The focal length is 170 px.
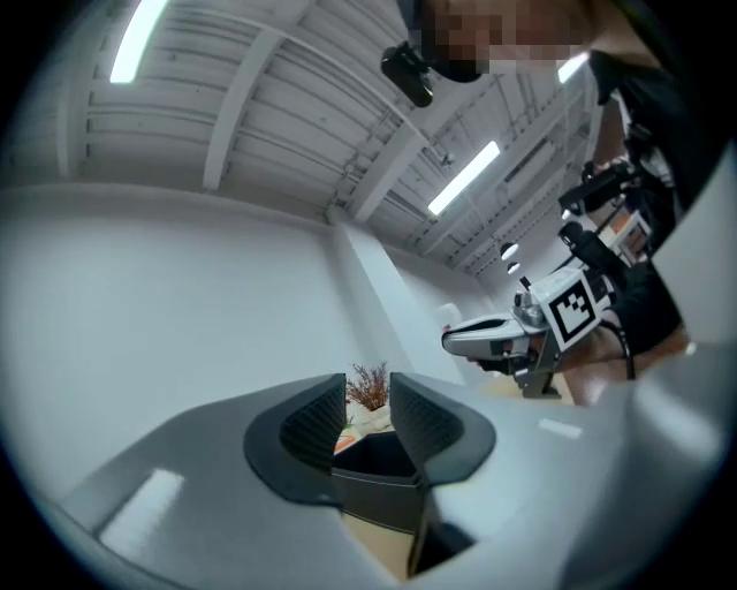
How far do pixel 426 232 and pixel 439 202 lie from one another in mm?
1061

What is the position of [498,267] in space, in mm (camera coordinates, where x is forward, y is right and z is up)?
(3777, 3280, 642)

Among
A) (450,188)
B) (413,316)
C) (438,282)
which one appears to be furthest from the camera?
(438,282)

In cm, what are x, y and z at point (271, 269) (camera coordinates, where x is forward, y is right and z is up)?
(119.3, -72.6, 18.1)

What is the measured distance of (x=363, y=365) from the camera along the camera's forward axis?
1166 millimetres

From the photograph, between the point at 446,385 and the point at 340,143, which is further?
the point at 340,143

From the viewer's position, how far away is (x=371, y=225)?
2.459m

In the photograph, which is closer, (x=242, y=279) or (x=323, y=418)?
(x=323, y=418)

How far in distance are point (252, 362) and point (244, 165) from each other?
173.7 centimetres

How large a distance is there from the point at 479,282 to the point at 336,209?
400.9 centimetres

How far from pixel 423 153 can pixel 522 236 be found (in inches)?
140.16

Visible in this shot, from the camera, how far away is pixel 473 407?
0.060m

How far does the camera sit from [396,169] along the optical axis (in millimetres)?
1582

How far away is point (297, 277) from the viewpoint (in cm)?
129.7

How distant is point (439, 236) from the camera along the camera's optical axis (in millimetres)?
2788

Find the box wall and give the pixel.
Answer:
(374,490)

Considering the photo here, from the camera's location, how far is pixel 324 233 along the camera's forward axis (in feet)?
6.026

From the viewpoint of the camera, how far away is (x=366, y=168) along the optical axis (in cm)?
176.7
